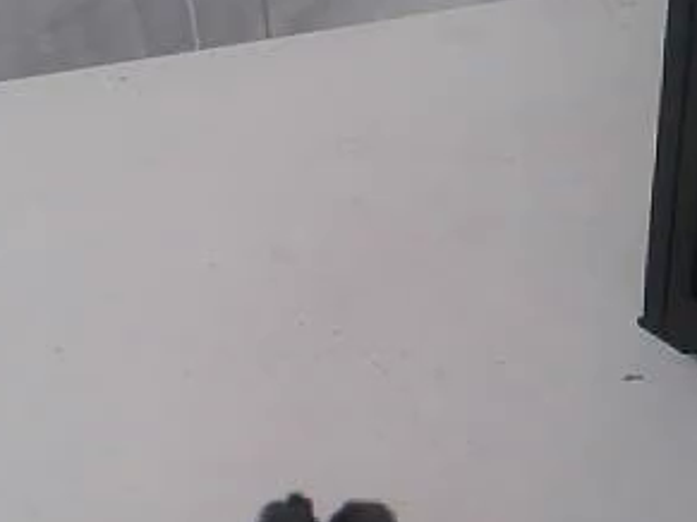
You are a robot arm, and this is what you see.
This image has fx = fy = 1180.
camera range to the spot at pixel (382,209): 54.4 cm
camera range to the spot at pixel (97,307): 48.5 cm
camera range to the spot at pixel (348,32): 76.6 cm
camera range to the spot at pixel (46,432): 41.5 cm
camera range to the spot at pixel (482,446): 39.7 cm
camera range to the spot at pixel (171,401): 42.7 cm
